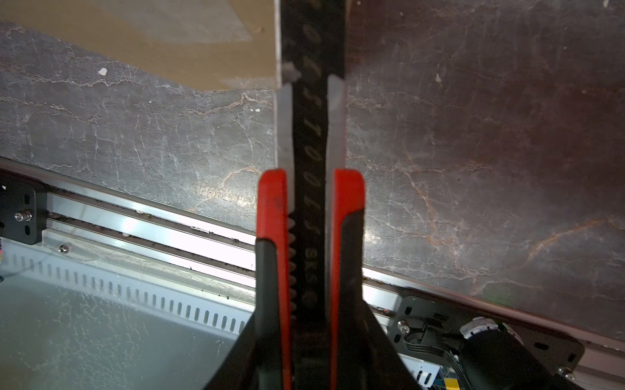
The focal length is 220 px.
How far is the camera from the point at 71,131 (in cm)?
23.3

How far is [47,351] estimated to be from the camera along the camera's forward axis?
0.948 feet

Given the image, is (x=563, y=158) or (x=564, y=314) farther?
(x=564, y=314)

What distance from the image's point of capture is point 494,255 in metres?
0.229

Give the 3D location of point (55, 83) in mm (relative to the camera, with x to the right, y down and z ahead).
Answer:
(-258, -101, 224)

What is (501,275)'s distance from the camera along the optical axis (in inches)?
9.17

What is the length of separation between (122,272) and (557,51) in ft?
1.599

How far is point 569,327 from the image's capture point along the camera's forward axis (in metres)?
0.239

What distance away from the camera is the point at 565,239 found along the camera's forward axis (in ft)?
0.726

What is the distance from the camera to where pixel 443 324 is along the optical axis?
0.226 meters

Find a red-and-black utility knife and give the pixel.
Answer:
(310, 135)

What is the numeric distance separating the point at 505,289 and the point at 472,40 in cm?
23.8

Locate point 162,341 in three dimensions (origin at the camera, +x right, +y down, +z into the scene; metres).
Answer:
(-0.182, 0.178, 0.275)

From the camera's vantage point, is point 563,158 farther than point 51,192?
No

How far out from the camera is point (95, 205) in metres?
0.249

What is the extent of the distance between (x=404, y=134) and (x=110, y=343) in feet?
1.387

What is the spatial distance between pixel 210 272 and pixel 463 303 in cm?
27.8
